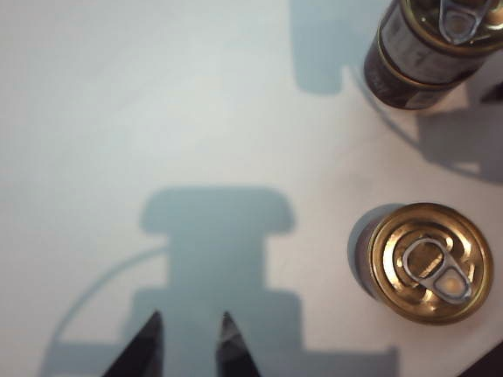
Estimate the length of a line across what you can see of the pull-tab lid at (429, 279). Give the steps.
True size ≈ 5.3 cm
Endpoints: (429, 204), (429, 323)
Size in pixels = 323 - 204 = 119 px
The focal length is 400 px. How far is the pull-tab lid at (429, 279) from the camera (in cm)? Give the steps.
Distance = focal length * true size / size in pixels = 400 * 5.3 / 119 = 17.8 cm
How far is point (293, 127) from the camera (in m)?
0.237
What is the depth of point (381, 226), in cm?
18.8
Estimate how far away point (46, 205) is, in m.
0.244
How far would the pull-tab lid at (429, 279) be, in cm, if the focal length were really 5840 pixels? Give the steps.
Distance = focal length * true size / size in pixels = 5840 * 5.3 / 119 = 260.1 cm
